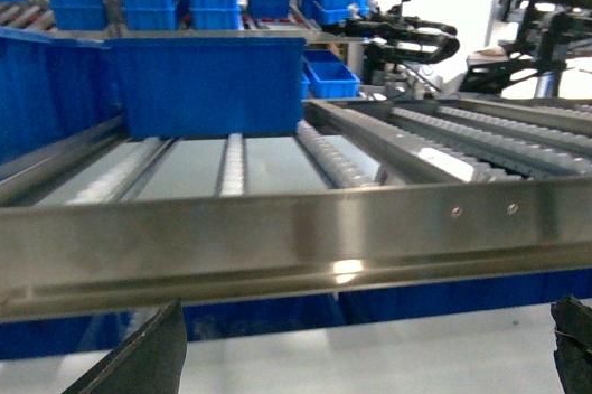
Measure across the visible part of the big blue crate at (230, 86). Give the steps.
Actual span ≈ 30.4 cm
Edges: (122, 88), (300, 85)
Apparent span = √((300 - 122)² + (88 - 85)²) = 178 px
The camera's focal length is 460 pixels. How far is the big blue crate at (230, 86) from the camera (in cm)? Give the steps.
Depth = focal length × actual span / apparent span = 460 × 30.4 / 178 = 78.6 cm
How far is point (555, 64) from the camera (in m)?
1.37
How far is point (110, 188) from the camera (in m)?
0.52
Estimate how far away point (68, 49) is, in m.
0.72
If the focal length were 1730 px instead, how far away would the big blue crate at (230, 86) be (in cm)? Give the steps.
Depth = focal length × actual span / apparent span = 1730 × 30.4 / 178 = 295.5 cm
